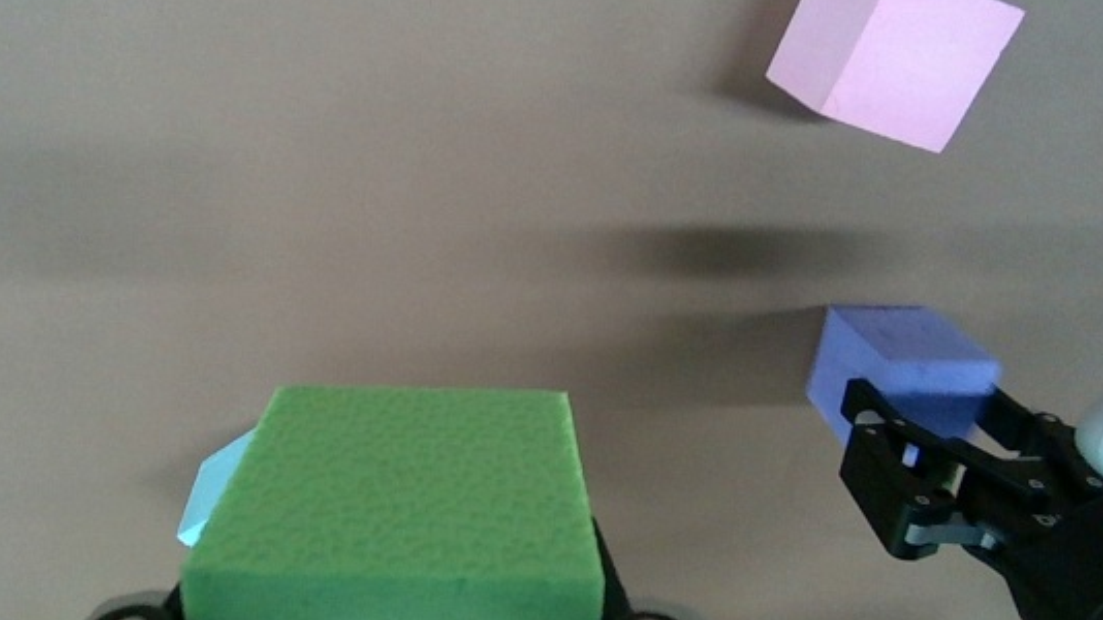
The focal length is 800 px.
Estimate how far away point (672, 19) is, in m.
0.363
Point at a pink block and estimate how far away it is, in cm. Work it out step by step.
Pixel: (891, 48)
Endpoints: (795, 11), (980, 85)
Size in the image = √((980 - 795)² + (85 - 11)²) = 199 px
True size ≈ 8.0 cm
Distance from the camera = focal length · true size / size in the image = 800 · 8.0 / 199 = 32.2 cm
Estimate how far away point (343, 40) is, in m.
0.359
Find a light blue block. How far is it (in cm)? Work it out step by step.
Pixel: (215, 461)
Endpoints: (178, 538), (233, 441)
Size in the image = √((233 - 178)² + (538 - 441)²) = 112 px
True size ≈ 6.1 cm
Distance from the camera = focal length · true size / size in the image = 800 · 6.1 / 112 = 43.6 cm
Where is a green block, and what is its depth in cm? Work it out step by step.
Pixel: (395, 575)
Endpoints: (182, 573), (600, 573)
Size in the image = 600 - 182 = 418 px
True size ≈ 6.1 cm
Distance from the camera = focal length · true size / size in the image = 800 · 6.1 / 418 = 11.7 cm
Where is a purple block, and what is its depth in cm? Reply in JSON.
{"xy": [918, 358], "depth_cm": 39.5}
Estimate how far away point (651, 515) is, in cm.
51.2
